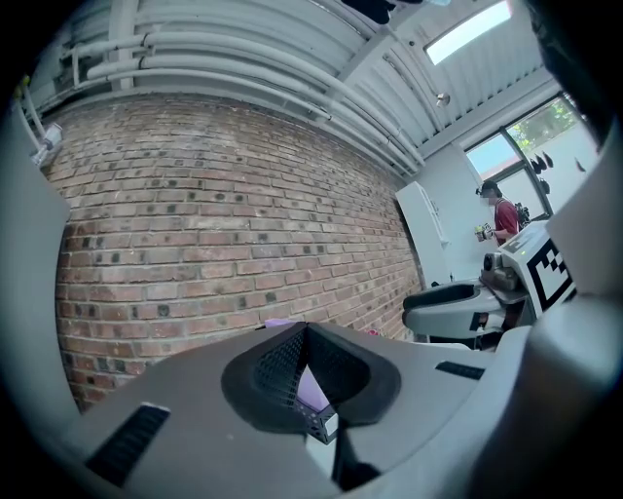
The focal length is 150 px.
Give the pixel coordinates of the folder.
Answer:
(312, 388)

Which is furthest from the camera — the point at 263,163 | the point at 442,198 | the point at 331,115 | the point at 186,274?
the point at 442,198

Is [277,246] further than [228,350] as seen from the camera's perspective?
Yes

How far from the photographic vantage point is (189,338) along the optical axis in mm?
336

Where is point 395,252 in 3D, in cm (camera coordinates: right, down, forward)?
(73.2, 3.5, 114.7)

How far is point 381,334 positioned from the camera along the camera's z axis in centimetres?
76.8

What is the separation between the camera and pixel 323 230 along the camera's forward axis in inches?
30.33

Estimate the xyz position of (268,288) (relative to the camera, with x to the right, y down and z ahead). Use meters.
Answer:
(-0.156, 0.151, 0.528)

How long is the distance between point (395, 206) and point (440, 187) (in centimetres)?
127.0

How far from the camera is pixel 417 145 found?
1.936 meters

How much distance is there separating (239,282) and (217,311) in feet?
0.406

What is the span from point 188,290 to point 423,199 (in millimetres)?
1853

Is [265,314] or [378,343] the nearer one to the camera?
[378,343]

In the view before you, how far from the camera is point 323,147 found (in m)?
1.088

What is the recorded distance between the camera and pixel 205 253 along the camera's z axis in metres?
0.445

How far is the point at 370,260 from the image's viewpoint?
0.914 metres

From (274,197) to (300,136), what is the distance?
0.696 m

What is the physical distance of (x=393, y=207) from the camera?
4.795 ft
